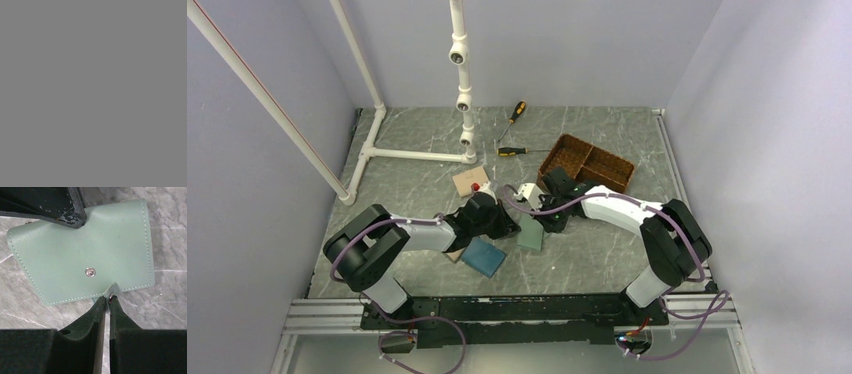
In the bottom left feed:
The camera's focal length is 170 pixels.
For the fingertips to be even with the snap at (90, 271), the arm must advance 0.015 m.
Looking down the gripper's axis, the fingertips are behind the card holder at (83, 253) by 0.021 m.
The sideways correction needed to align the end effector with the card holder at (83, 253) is 0.019 m left.
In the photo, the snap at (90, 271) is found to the left of the gripper.
